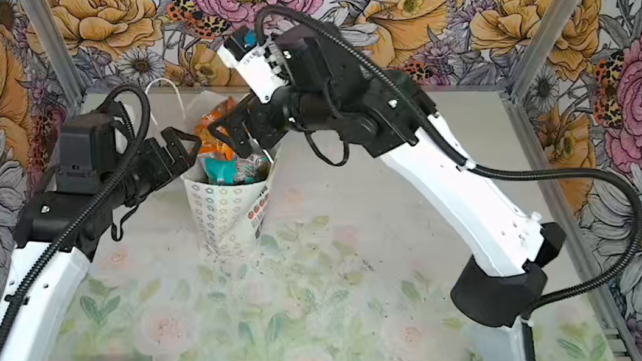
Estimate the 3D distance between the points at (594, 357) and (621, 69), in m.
0.542
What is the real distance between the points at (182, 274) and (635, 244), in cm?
72.5
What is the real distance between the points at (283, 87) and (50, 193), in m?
0.304
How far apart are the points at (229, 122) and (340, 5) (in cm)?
62.7
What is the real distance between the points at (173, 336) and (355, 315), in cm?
33.6
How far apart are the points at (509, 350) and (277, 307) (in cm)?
42.1
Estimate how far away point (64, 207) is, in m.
0.495
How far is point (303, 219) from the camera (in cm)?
99.2
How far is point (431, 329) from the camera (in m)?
0.847
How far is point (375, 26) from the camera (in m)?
1.125
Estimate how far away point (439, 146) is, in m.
0.454
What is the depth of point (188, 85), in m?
1.290
